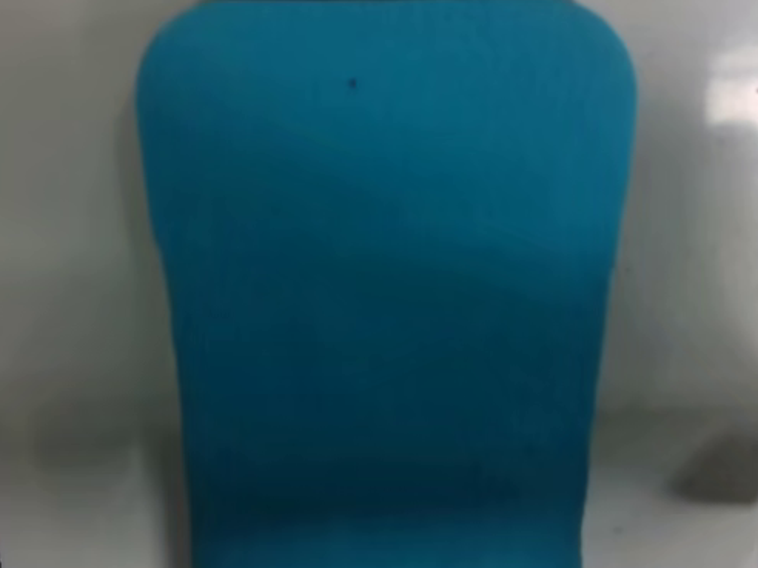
Please state the horizontal and vertical adjustment that aligns the gripper's axis with the eraser at pixel (379,310). Round it.
Right by 0.00 m, up by 0.03 m
